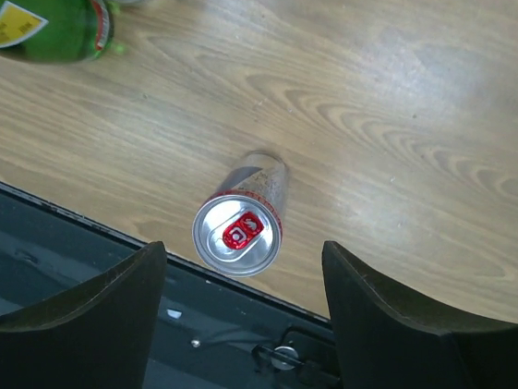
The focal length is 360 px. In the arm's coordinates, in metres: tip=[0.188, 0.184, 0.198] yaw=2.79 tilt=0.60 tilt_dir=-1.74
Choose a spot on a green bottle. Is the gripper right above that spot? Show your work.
Green bottle: at (26, 19)
Where the gripper would land: (258, 210)
Gap right in the picture ≈ -0.139 m
Gap up in the picture ≈ 0.107 m
Picture right, in the arm's axes = (cos(yaw), sin(yaw)) = (cos(2.79), sin(2.79)) = (-0.939, 0.344)
Picture up, in the arm's axes = (-sin(yaw), cos(yaw)) = (-0.344, -0.939)
Move = gap right × picture right + gap up × picture up = -0.139 × (-0.939, 0.344) + 0.107 × (-0.344, -0.939) = (0.094, -0.148) m
New position = tip + move = (0.188, 0.184) + (0.094, -0.148) = (0.282, 0.036) m
Length of the move = √(0.094² + (-0.148)²) = 0.175 m
Lined up (within 0.02 m)? 0.175 ≥ 0.02, so no
